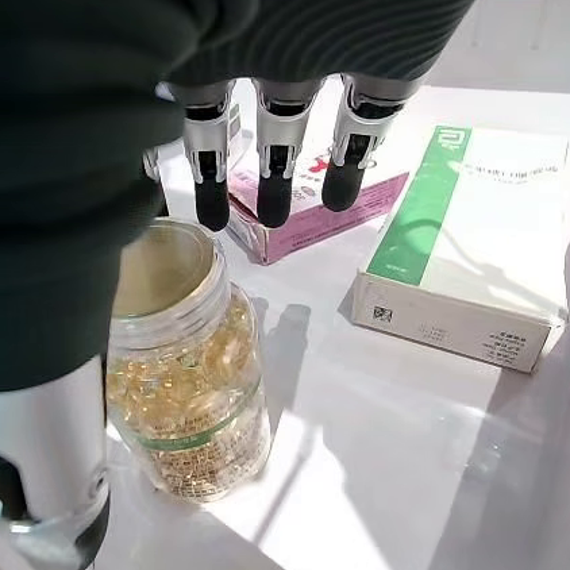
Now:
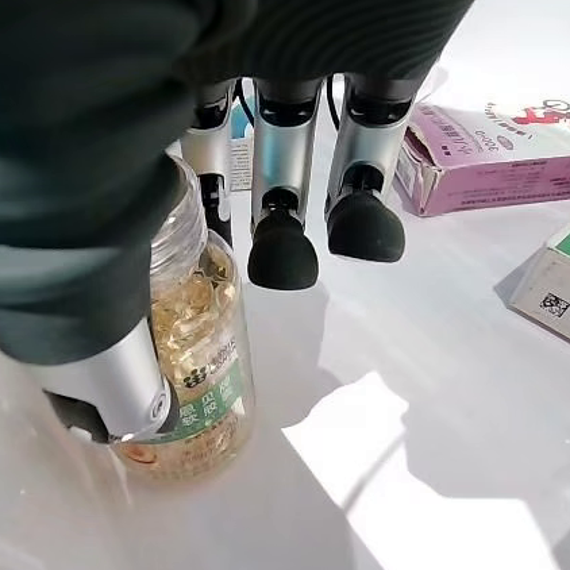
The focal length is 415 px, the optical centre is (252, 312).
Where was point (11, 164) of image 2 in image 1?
on the gripper
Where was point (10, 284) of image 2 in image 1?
on the gripper
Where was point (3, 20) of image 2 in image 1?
on the gripper
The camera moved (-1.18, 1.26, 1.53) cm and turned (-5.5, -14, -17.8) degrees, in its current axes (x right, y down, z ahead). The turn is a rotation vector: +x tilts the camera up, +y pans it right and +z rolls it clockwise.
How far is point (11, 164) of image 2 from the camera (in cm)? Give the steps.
In image 1: it moves with the camera, so can't triangulate
Depth ≈ 4.3 cm
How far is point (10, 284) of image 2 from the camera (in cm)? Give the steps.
In image 1: it moves with the camera, so can't triangulate
Depth ≈ 5.0 cm
